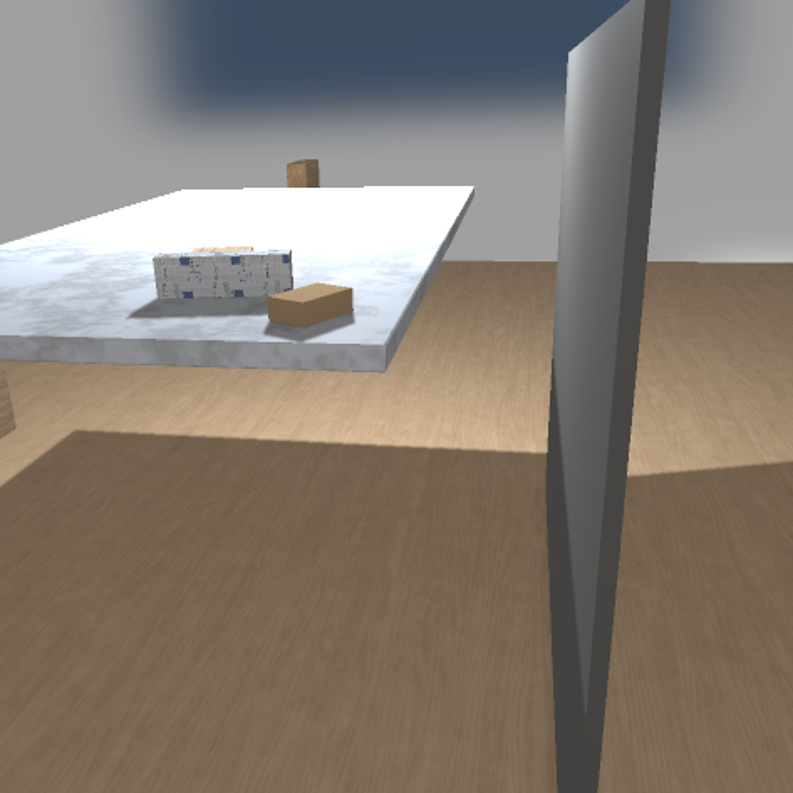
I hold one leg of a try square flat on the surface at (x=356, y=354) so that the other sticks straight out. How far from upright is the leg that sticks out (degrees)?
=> 88
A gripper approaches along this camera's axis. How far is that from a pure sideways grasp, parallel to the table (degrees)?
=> 20
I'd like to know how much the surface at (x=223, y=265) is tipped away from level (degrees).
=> 89
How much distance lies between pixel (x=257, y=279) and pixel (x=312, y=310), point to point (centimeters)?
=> 16
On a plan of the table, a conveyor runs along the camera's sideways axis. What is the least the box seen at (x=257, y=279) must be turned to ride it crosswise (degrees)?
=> 89
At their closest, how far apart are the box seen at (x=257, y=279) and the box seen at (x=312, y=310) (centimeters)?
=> 7
